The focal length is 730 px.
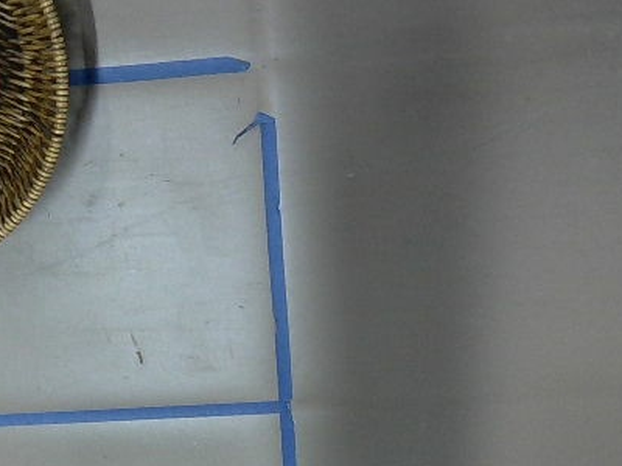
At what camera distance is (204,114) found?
45.8 centimetres

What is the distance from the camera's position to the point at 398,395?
1.682 ft

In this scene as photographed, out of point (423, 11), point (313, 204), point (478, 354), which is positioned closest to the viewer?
point (423, 11)

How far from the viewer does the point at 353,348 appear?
50.3 centimetres

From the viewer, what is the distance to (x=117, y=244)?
0.48 metres

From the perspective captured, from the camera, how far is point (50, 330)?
19.42 inches

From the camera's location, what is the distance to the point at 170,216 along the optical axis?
0.47 meters

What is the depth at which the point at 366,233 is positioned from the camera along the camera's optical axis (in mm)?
482

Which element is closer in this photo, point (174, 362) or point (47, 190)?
point (47, 190)

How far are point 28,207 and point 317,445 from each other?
261mm

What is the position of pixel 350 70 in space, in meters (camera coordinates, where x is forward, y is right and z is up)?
(0.455, 0.024, 0.099)

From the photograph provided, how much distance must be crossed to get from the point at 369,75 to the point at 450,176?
0.271 feet

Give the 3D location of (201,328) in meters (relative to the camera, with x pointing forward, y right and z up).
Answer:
(0.496, -0.076, -0.066)

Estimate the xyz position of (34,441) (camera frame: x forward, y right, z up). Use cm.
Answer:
(51.6, -20.4, -15.4)

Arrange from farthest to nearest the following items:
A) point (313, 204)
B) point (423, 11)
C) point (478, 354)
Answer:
1. point (478, 354)
2. point (313, 204)
3. point (423, 11)

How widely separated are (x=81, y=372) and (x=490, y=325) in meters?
0.29

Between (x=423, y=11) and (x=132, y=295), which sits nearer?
(x=423, y=11)

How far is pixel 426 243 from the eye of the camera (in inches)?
19.08

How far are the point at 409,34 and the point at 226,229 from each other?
0.17m

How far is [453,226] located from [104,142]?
0.23 meters

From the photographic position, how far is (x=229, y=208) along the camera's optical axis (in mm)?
475

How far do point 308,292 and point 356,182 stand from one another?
0.08 meters
